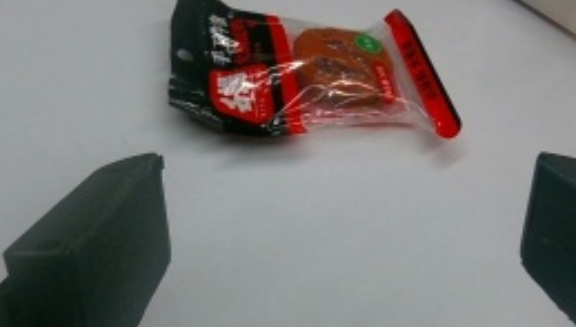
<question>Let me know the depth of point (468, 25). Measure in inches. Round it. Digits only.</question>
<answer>15</answer>
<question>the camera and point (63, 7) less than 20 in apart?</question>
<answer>Yes</answer>
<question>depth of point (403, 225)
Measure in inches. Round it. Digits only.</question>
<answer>9</answer>
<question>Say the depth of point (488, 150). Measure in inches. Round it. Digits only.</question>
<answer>11</answer>
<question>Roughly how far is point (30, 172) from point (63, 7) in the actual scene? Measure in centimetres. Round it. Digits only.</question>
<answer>13</answer>
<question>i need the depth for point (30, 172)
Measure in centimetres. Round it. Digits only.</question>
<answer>22</answer>
